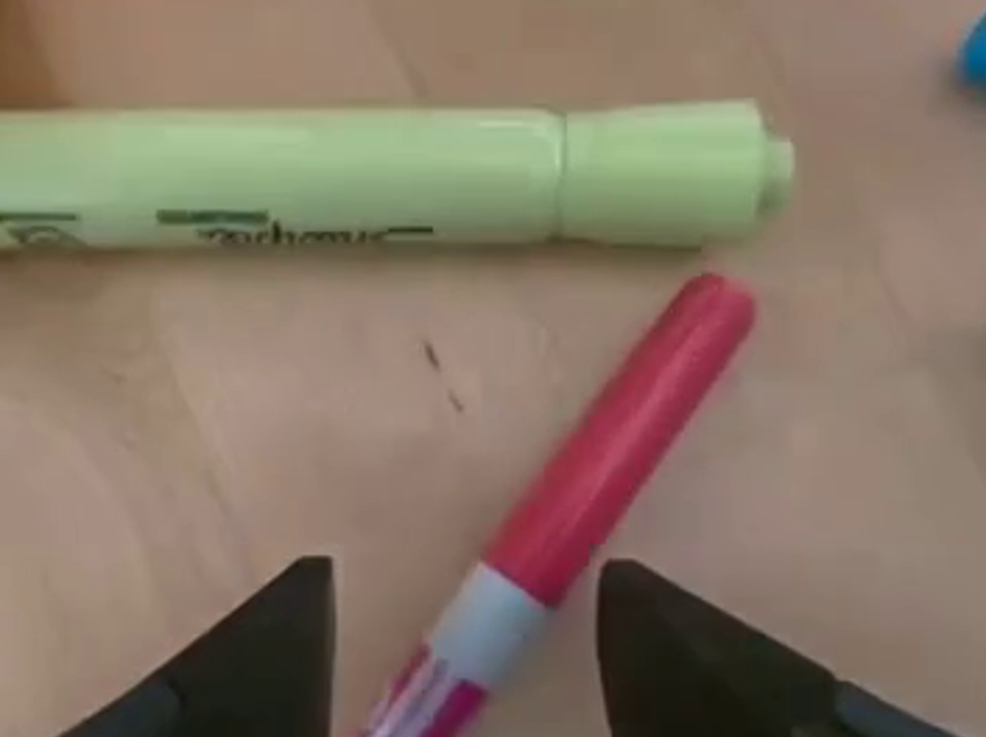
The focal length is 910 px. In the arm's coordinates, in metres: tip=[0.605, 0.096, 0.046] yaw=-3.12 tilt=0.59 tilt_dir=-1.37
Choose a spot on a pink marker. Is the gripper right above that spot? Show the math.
Pink marker: at (571, 509)
Going straight down, the gripper lands at: (476, 622)
Gap right in the picture ≈ 0.012 m
Gap up in the picture ≈ 0.015 m
Picture right, in the arm's axes = (cos(yaw), sin(yaw)) = (cos(-3.12), sin(-3.12)) = (-1.000, -0.022)
Picture up, in the arm's axes = (-sin(yaw), cos(yaw)) = (0.022, -1.000)
Move = gap right × picture right + gap up × picture up = 0.012 × (-1.000, -0.022) + 0.015 × (0.022, -1.000) = (-0.012, -0.015) m
Goal = tip + move = (0.605, 0.096) + (-0.012, -0.015) = (0.593, 0.081) m
Distance to move = √((-0.012)² + (-0.015)²) = 0.019 m
Lined up (within 0.02 m)? 0.019 < 0.02, so yes
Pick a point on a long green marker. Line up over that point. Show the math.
Long green marker: at (646, 174)
Going straight down, the gripper lands at: (476, 622)
Gap right in the picture ≈ 0.022 m
Gap up in the picture ≈ 0.054 m
Picture right, in the arm's axes = (cos(yaw), sin(yaw)) = (cos(-3.12), sin(-3.12)) = (-1.000, -0.022)
Picture up, in the arm's axes = (-sin(yaw), cos(yaw)) = (0.022, -1.000)
Move = gap right × picture right + gap up × picture up = 0.022 × (-1.000, -0.022) + 0.054 × (0.022, -1.000) = (-0.021, -0.054) m
Goal = tip + move = (0.605, 0.096) + (-0.021, -0.054) = (0.584, 0.042) m
Distance to move = √((-0.021)² + (-0.054)²) = 0.058 m
Lined up before moving (within 0.02 m)? 0.058 ≥ 0.02, so no
